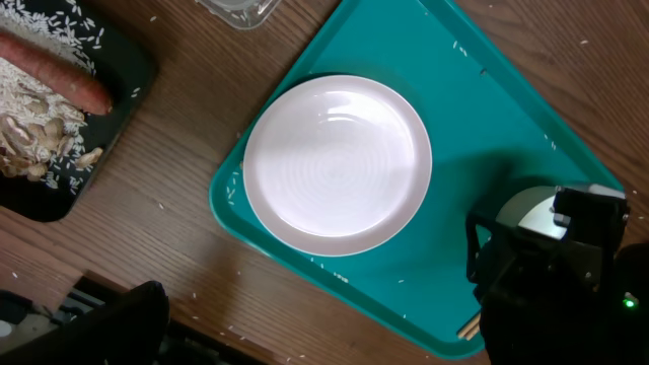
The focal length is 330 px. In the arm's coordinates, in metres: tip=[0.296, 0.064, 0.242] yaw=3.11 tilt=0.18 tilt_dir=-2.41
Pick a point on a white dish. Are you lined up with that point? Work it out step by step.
White dish: pixel (339, 156)
Where the gripper would land: (293, 137)
Gap right in the image ≈ 0.046 m
Gap up in the image ≈ -0.021 m
Image right, in the arm's axes = (cos(yaw), sin(yaw)) = (cos(3.11), sin(3.11)) = (-1.000, 0.032)
Image up, in the arm's axes = (-sin(yaw), cos(yaw)) = (-0.032, -1.000)
Move = gap right × image right + gap up × image up = 0.046 × (-1.000, 0.032) + (-0.021) × (-0.032, -1.000) = (-0.045, 0.022) m
New position = tip + move = (0.296, 0.064) + (-0.045, 0.022) = (0.251, 0.086) m
Distance to move = √((-0.045)² + 0.022²) = 0.050 m
Lined up (within 0.02 m)? 0.050 ≥ 0.02, so no
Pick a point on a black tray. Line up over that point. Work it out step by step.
Black tray: pixel (125, 66)
Where the gripper would land: (293, 137)
Gap right in the image ≈ -0.144 m
Gap up in the image ≈ 0.065 m
Image right, in the arm's axes = (cos(yaw), sin(yaw)) = (cos(3.11), sin(3.11)) = (-1.000, 0.032)
Image up, in the arm's axes = (-sin(yaw), cos(yaw)) = (-0.032, -1.000)
Move = gap right × image right + gap up × image up = -0.144 × (-1.000, 0.032) + 0.065 × (-0.032, -1.000) = (0.142, -0.070) m
New position = tip + move = (0.296, 0.064) + (0.142, -0.070) = (0.438, -0.006) m
Distance to move = √(0.142² + (-0.070)²) = 0.158 m
Lined up before the move (within 0.02 m)? 0.158 ≥ 0.02, so no
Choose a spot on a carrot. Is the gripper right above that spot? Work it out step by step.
Carrot: pixel (64, 77)
Where the gripper would land: (293, 137)
Gap right in the image ≈ -0.181 m
Gap up in the image ≈ 0.056 m
Image right, in the arm's axes = (cos(yaw), sin(yaw)) = (cos(3.11), sin(3.11)) = (-1.000, 0.032)
Image up, in the arm's axes = (-sin(yaw), cos(yaw)) = (-0.032, -1.000)
Move = gap right × image right + gap up × image up = -0.181 × (-1.000, 0.032) + 0.056 × (-0.032, -1.000) = (0.179, -0.062) m
New position = tip + move = (0.296, 0.064) + (0.179, -0.062) = (0.475, 0.002) m
Distance to move = √(0.179² + (-0.062)²) = 0.189 m
Lined up (within 0.02 m)? 0.189 ≥ 0.02, so no
